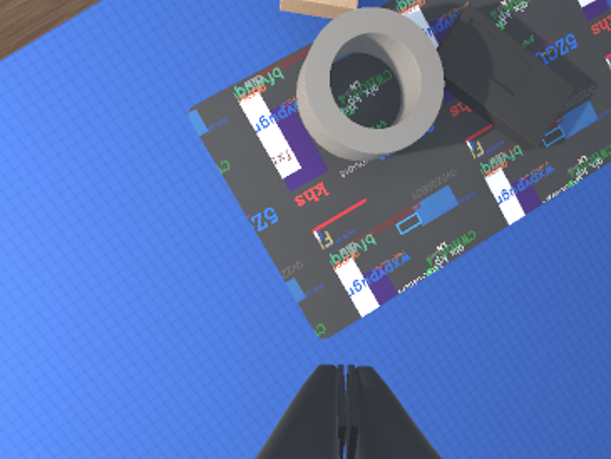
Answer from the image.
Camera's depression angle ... 81 degrees
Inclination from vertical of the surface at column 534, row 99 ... 90 degrees
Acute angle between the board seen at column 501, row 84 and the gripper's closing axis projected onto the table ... 31 degrees
